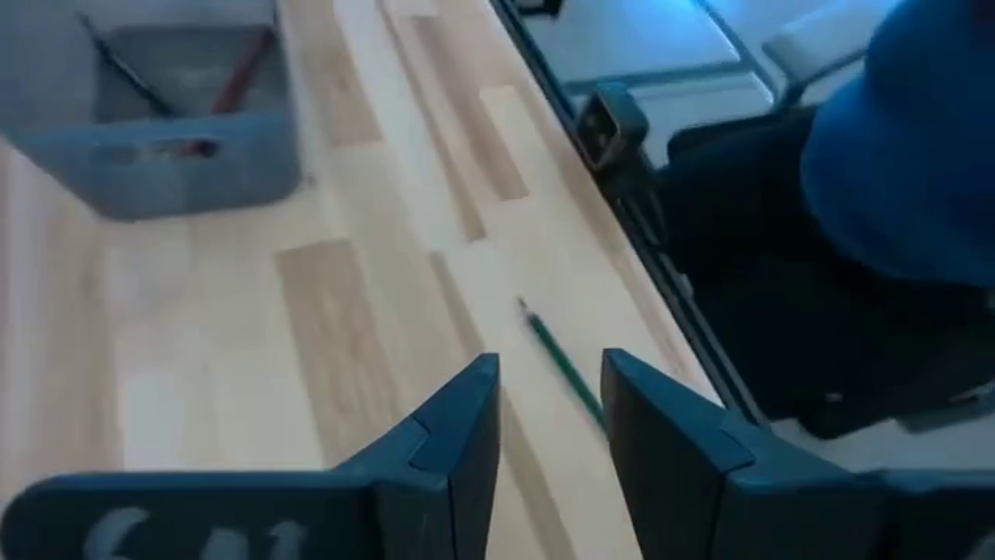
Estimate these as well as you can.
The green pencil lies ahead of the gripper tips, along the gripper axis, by 191 millimetres.
